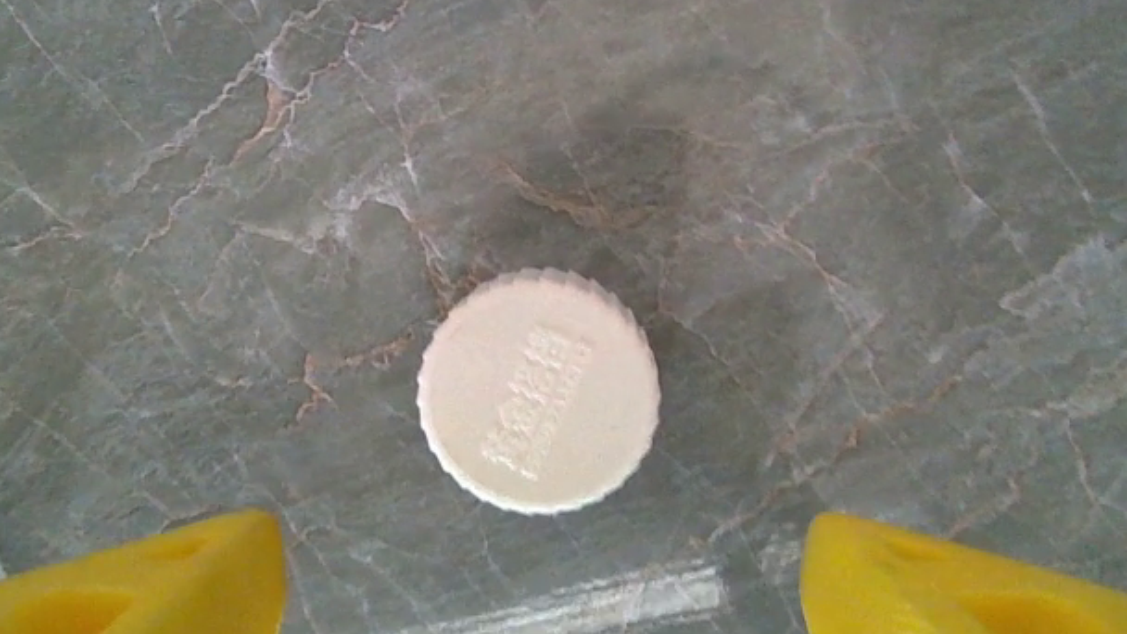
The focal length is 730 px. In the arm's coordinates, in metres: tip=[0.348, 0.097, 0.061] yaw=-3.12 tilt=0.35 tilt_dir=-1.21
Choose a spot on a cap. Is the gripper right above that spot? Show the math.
Cap: at (538, 392)
Going straight down, the gripper lands at: (564, 462)
Error right in the image: about -0.005 m
Error up in the image: about 0.012 m
Image right, in the arm's axes = (cos(yaw), sin(yaw)) = (cos(-3.12), sin(-3.12)) = (-1.000, -0.022)
Image up, in the arm's axes = (-sin(yaw), cos(yaw)) = (0.022, -1.000)
Move = error right * image right + error up * image up = -0.005 * (-1.000, -0.022) + 0.012 * (0.022, -1.000) = (0.005, -0.012) m
New position = tip + move = (0.348, 0.097) + (0.005, -0.012) = (0.353, 0.085) m
Distance to move = sqrt(0.005^2 + (-0.012)^2) = 0.013 m
Lined up (within 0.02 m)? 0.013 < 0.02, so yes
